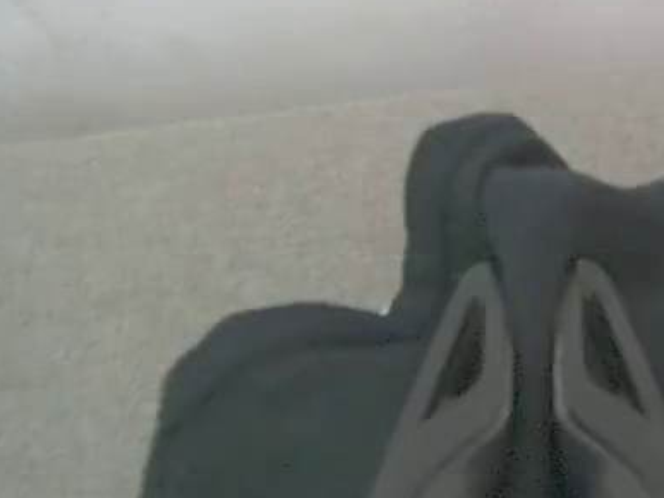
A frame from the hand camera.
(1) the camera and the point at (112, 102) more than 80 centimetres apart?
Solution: no
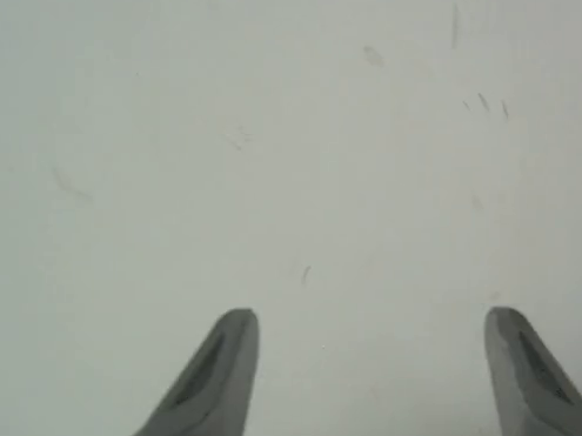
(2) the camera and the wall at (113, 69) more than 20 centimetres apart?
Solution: yes
